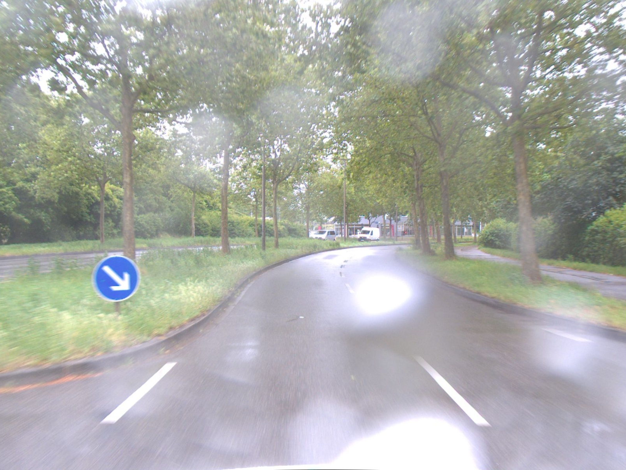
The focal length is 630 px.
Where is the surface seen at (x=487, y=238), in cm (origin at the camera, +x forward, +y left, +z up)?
(6718, -1865, -33)

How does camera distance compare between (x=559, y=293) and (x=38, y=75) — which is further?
(x=38, y=75)

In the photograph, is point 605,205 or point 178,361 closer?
point 178,361

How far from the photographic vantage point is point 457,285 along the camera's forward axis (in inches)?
717

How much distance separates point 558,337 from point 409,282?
1043cm

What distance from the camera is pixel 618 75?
16.2 m

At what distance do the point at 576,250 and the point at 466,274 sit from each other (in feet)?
74.5

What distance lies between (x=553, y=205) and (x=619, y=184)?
14.5 ft

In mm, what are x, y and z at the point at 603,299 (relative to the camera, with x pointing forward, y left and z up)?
(13524, -6264, -1320)

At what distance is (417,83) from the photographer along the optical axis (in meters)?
17.6

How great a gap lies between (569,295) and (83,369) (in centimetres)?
969

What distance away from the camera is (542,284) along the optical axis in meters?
16.7

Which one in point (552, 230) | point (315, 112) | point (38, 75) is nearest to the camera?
point (38, 75)

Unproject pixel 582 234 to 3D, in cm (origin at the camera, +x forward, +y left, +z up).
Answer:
(3768, -1618, 1)

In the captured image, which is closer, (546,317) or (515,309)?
(546,317)

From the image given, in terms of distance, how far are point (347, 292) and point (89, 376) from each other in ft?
29.8

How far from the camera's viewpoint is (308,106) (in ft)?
98.0

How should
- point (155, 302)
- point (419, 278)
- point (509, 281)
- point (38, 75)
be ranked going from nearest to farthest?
point (155, 302) → point (509, 281) → point (38, 75) → point (419, 278)

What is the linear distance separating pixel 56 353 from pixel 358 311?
6008 mm

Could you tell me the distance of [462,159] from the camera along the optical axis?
32.9 m

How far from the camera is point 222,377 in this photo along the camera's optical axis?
8631mm

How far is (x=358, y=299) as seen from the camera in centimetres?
1506

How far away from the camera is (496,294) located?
49.6ft
